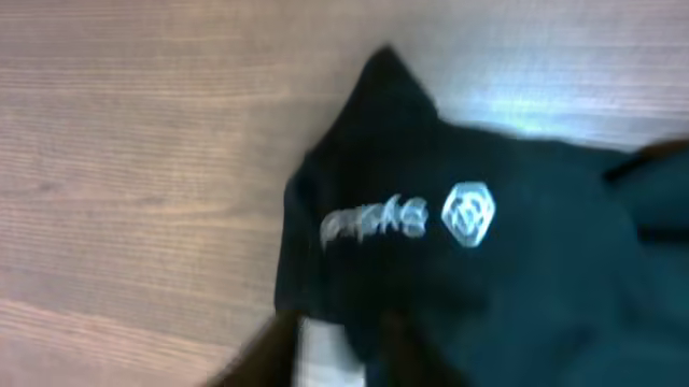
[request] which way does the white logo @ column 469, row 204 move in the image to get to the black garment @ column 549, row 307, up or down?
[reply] Down
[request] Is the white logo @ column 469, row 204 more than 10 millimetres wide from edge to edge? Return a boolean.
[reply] True
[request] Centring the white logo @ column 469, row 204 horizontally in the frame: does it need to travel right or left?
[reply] Left
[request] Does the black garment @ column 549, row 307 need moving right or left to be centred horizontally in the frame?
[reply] Left
